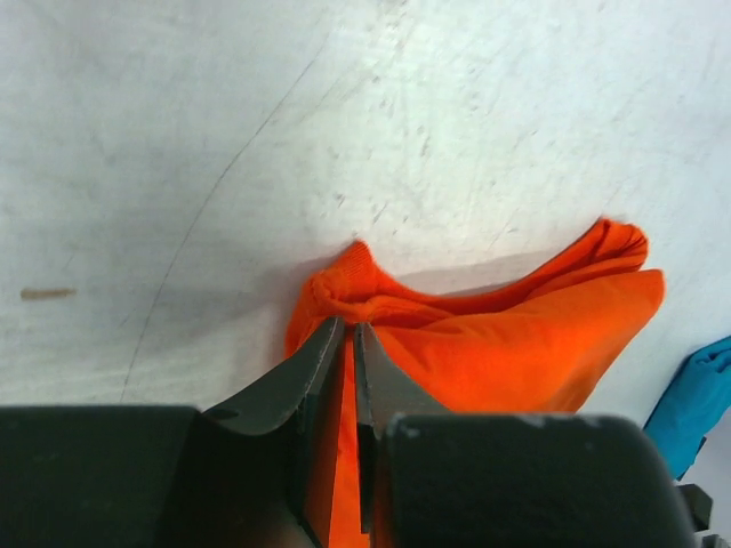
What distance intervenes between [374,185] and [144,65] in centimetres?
8.0

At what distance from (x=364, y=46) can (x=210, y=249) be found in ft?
0.257

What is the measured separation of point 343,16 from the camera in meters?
0.129

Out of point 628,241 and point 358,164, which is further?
point 628,241

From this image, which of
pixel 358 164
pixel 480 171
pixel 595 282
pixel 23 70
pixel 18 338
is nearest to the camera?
pixel 23 70

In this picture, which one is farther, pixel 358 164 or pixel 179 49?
pixel 358 164

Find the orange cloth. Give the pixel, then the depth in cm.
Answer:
(514, 343), 20.8 cm

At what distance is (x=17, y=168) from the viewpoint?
0.345 feet

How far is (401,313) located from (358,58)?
3.86 inches

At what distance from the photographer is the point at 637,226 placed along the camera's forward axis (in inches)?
10.43

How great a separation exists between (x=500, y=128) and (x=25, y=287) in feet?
0.560

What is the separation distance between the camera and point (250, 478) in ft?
0.159

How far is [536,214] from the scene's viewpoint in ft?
0.714

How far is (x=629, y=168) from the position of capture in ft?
0.801

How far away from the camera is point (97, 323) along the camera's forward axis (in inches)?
5.14

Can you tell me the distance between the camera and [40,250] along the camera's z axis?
115 millimetres

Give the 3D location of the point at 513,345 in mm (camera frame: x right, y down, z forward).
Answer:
(70, 33, 207)

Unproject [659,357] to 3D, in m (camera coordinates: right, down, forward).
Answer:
(0.277, 0.078, 0.411)
